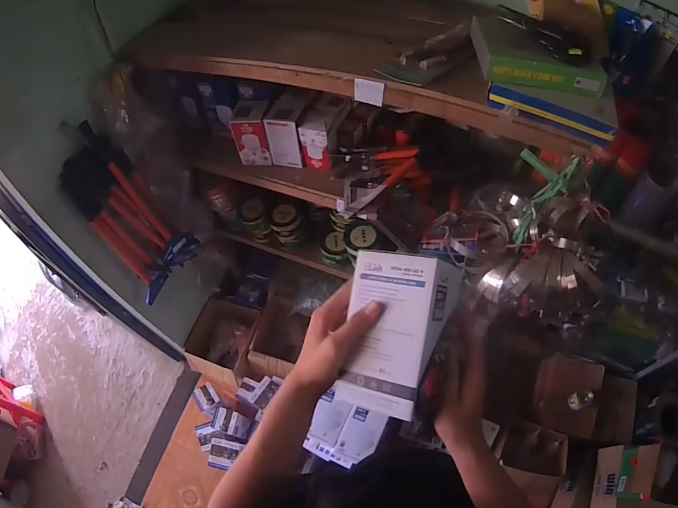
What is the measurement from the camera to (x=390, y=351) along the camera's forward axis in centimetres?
42.3

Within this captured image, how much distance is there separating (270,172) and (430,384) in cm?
72.2

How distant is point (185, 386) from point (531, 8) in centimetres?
188.2

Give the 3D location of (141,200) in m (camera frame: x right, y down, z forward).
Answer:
(-0.534, -0.141, 0.954)

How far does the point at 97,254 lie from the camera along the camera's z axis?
2.939 feet

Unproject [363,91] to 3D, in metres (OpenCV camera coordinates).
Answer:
(0.037, -0.262, 0.592)

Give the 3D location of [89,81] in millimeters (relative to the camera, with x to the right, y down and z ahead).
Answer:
(-575, -383, 689)

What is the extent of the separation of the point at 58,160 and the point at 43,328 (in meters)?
1.675

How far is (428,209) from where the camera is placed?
844 mm

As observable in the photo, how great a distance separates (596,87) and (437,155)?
451 millimetres

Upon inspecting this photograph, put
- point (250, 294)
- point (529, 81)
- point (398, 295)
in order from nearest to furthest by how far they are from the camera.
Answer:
point (398, 295) < point (529, 81) < point (250, 294)

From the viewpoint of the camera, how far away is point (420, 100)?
22.12 inches

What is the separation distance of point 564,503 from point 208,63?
1.817 meters

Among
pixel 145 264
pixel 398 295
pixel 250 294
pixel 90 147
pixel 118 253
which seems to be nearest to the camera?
pixel 398 295

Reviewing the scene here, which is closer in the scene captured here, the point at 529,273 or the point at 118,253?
the point at 529,273

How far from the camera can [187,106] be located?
99.1 centimetres

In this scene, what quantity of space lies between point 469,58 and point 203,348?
4.955 ft

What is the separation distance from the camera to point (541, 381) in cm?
131.4

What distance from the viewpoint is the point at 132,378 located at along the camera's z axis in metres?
1.668

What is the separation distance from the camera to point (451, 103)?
54.2cm

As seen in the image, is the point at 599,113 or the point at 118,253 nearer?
the point at 599,113

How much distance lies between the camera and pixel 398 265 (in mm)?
437

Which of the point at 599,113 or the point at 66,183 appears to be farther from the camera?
the point at 66,183
